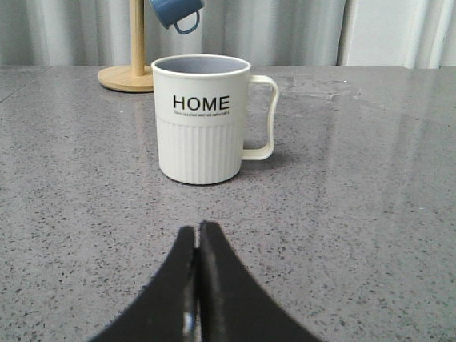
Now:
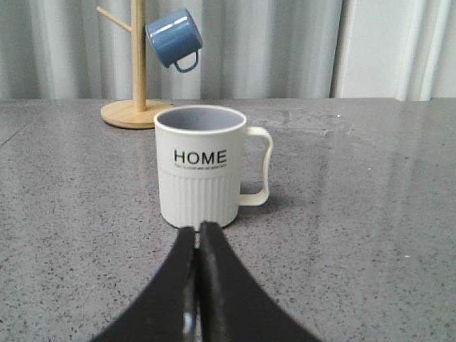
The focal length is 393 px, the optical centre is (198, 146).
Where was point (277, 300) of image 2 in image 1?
[283, 248]
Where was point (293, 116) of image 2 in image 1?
[297, 82]
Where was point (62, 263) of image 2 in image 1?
[53, 212]
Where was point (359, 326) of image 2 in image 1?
[373, 273]
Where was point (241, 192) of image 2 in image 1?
[244, 147]
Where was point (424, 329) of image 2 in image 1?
[443, 276]
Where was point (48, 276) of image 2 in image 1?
[38, 225]
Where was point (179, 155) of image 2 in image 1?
[179, 101]
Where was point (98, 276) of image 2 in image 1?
[91, 225]
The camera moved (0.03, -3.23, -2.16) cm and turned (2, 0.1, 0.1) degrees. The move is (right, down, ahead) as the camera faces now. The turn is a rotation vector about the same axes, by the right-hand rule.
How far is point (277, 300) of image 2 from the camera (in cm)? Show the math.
Same point in image 1: (283, 248)
Lens distortion: small
Without the rotation = (283, 248) rotated by (-2, -0.1, -0.1) degrees = (283, 263)
Parallax in y = 263 - 300 = -37 px
Pixels from centre = 263 - 146 = 117 px
Depth = (focal length × move down - pixels from centre × move ahead) / parallax = (393 × (-3.23) - 117 × (-2.16)) / (-37) = (-1269.39 - (-252.72)) / (-37) = -1016.67 / (-37) = 27.5 cm
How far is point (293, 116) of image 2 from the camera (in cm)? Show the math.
Same point in image 1: (297, 82)
Lens distortion: small
Without the rotation = (297, 82) rotated by (-2, -0.1, -0.1) degrees = (296, 96)
Parallax in y = 96 - 116 = -20 px
Pixels from centre = 96 - 146 = -50 px
Depth = (focal length × move down - pixels from centre × move ahead) / parallax = (393 × (-3.23) - (-50) × (-2.16)) / (-20) = (-1269.39 - 108) / (-20) = -1377.39 / (-20) = 68.9 cm
